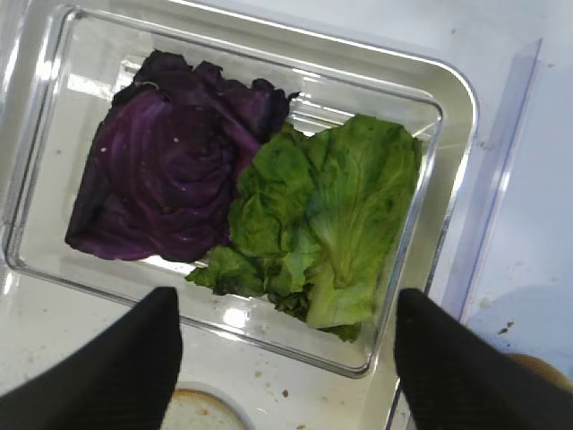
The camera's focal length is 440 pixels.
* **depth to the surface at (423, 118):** 0.248 m
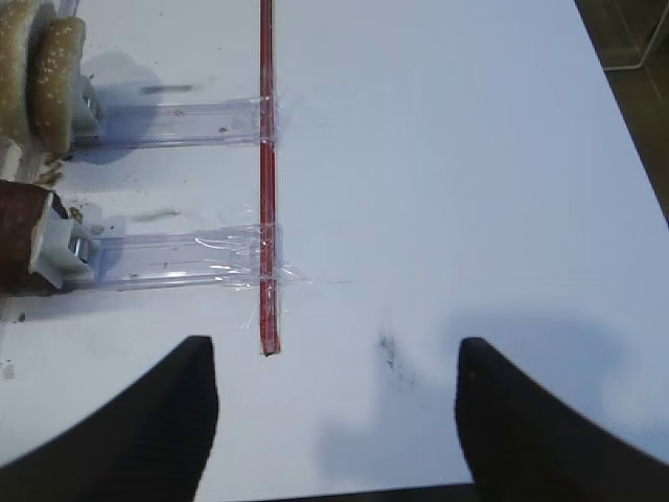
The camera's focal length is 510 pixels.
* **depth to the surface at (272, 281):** 0.323 m
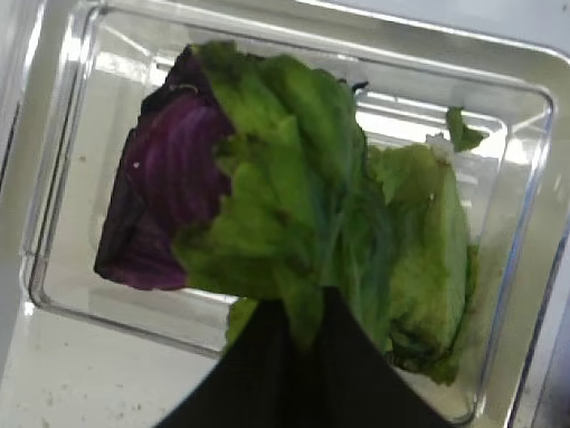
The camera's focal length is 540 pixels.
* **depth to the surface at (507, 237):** 0.248 m
